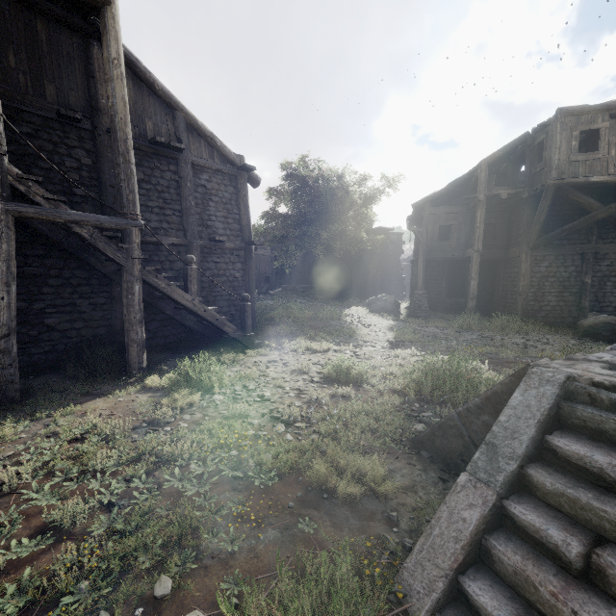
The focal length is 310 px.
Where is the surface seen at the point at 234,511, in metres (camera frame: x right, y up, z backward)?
(-0.77, -2.14, -3.24)

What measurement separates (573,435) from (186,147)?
12.1 metres

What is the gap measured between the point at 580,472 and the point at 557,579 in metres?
0.75

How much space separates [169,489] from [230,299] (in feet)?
29.9

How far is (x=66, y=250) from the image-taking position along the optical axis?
27.2ft

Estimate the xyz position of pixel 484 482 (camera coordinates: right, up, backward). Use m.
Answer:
(1.45, -1.43, -2.53)

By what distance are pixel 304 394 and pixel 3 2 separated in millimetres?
11461

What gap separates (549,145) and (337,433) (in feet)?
52.7

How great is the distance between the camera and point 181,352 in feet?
32.8

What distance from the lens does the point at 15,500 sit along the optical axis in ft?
11.1

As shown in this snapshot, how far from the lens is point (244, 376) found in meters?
7.30

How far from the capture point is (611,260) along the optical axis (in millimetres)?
14555

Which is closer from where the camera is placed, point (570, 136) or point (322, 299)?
point (570, 136)

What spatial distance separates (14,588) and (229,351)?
6933 mm

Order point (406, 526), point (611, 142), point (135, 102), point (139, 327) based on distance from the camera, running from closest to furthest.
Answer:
1. point (406, 526)
2. point (139, 327)
3. point (135, 102)
4. point (611, 142)

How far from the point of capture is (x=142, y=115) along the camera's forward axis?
9617 millimetres

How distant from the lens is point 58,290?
8.18 metres

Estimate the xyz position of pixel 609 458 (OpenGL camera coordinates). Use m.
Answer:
(2.15, -1.07, -2.20)

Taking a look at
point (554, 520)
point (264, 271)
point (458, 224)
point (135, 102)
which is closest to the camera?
point (554, 520)

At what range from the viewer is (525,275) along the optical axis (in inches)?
611

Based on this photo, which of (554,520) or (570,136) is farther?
(570,136)

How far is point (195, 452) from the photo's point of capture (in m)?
4.18

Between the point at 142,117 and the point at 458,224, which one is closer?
the point at 142,117
